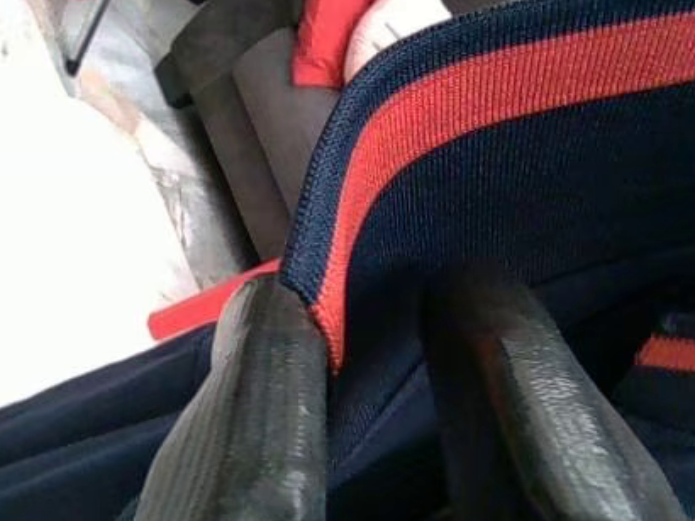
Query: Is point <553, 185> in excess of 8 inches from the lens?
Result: Nope.
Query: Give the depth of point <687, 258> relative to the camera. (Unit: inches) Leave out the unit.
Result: 4.8
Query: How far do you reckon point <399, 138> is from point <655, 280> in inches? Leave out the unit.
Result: 2.5
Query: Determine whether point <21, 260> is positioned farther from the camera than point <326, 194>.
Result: Yep.
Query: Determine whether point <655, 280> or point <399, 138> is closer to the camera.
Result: point <399, 138>
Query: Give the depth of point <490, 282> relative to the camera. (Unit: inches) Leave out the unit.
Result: 3.1
